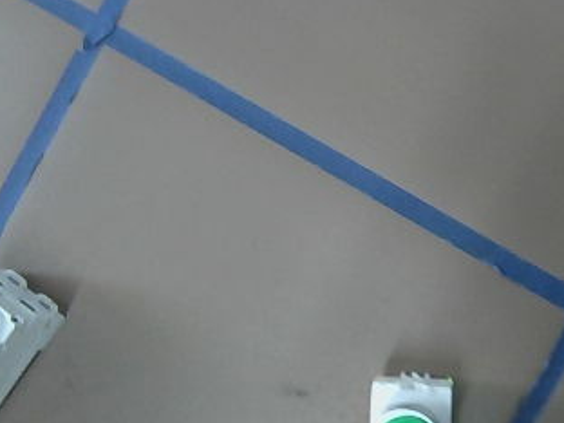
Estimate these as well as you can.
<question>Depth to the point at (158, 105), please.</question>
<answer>0.368 m</answer>
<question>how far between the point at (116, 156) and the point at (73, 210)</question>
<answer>0.030 m</answer>
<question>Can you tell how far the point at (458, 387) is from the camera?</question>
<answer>0.336 m</answer>
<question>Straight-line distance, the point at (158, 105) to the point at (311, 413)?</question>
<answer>0.147 m</answer>
